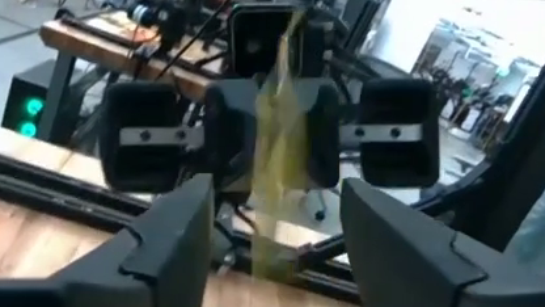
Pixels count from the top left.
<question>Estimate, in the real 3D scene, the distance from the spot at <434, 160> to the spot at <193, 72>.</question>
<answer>Roughly 1.45 metres.</answer>
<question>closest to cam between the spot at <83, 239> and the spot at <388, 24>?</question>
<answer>The spot at <83, 239>.</answer>
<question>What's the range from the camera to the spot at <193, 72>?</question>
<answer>Roughly 1.60 metres.</answer>
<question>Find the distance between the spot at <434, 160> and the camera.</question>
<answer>Roughly 0.25 metres.</answer>
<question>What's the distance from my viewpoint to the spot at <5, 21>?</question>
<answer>Roughly 4.18 metres.</answer>
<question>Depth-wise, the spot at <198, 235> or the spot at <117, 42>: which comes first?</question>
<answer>The spot at <198, 235>.</answer>
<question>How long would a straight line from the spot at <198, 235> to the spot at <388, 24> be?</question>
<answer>Roughly 5.27 metres.</answer>
